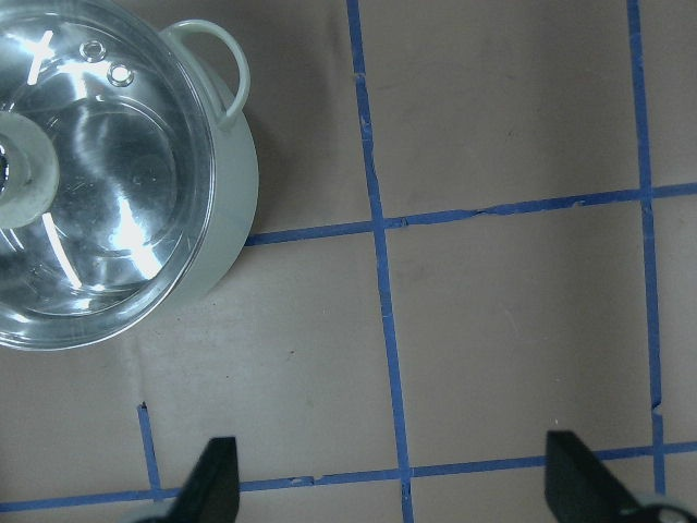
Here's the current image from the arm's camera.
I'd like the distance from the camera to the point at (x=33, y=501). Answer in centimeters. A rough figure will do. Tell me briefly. Measured from the camera, the point at (x=33, y=501) is 51 centimeters away.
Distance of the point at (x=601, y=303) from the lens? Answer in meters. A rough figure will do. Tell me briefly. In this image, the depth of the point at (x=601, y=303) is roughly 0.46 meters.
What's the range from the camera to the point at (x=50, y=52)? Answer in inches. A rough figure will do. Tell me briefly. The point at (x=50, y=52) sits 15 inches from the camera.
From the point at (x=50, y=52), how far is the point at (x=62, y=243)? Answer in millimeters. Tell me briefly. From the point at (x=50, y=52) to the point at (x=62, y=243) it is 145 millimeters.
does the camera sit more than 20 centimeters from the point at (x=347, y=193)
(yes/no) yes
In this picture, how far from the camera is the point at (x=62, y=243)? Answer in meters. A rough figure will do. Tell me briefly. The point at (x=62, y=243) has a depth from the camera of 0.41 meters.
